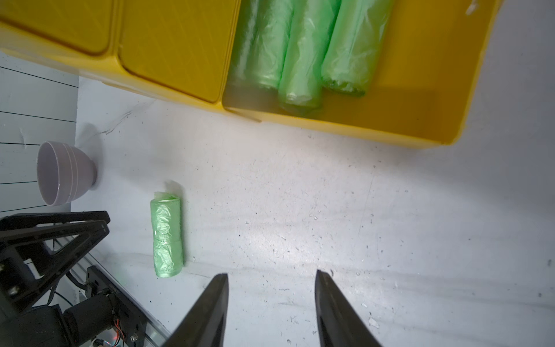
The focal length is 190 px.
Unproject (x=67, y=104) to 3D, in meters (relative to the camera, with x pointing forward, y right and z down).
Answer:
(0.474, -0.497, -0.157)

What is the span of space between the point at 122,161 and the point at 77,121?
0.637 ft

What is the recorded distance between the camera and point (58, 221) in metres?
0.22

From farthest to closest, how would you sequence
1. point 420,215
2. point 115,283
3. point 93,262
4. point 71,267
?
point 93,262, point 115,283, point 71,267, point 420,215

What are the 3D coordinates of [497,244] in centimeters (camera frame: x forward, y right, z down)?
(14.3, 16.7, 4.9)

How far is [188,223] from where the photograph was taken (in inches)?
11.27

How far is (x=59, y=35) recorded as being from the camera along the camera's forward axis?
74mm

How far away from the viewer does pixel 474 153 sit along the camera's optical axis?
14.8 cm

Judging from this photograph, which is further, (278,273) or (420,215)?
(278,273)

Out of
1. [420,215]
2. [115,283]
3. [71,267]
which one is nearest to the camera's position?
[420,215]

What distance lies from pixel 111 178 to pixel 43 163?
151 mm

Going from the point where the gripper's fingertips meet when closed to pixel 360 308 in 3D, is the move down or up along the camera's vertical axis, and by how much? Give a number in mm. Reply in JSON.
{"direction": "down", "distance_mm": 71}

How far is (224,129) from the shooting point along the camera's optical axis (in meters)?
0.25

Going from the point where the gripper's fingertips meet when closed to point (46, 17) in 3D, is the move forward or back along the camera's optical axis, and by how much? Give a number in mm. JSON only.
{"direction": "back", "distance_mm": 25}

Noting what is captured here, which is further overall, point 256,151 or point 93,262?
point 93,262

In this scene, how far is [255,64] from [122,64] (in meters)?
0.12

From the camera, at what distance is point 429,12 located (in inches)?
6.20

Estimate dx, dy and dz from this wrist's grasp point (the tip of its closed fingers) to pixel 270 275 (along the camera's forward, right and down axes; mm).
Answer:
(134, -2, 62)

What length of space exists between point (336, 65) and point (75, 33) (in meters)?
0.15

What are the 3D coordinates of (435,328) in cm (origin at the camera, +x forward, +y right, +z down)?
(16.1, 13.7, 12.0)

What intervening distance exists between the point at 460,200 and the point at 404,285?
0.265ft

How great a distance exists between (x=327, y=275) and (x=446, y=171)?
0.14 m

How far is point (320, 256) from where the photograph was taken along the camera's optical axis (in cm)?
20.2

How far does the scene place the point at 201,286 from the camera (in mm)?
279

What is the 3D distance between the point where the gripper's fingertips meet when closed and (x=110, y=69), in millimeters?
126

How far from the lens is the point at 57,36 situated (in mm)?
73

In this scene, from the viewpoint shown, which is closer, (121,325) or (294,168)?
(294,168)
